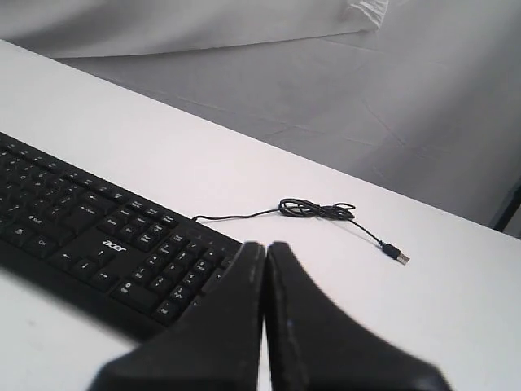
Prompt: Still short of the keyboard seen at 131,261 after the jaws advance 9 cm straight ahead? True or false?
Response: True.

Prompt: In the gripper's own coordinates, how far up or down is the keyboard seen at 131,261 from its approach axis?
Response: 11.9 cm down.

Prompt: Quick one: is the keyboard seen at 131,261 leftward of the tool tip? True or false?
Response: True.

